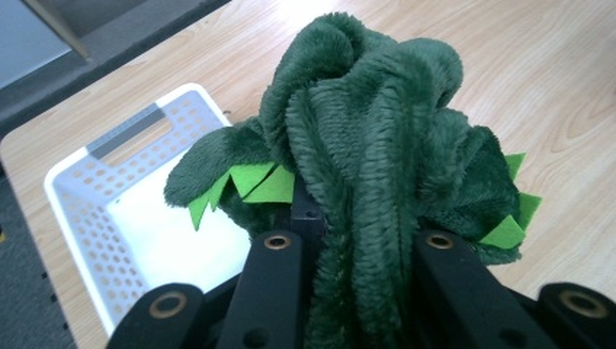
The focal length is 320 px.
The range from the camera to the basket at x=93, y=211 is 0.327 meters.
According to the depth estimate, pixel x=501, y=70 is 0.393 meters from the camera.
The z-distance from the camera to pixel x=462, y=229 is 0.096 meters.
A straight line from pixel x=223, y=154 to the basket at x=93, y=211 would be 0.302 meters long.
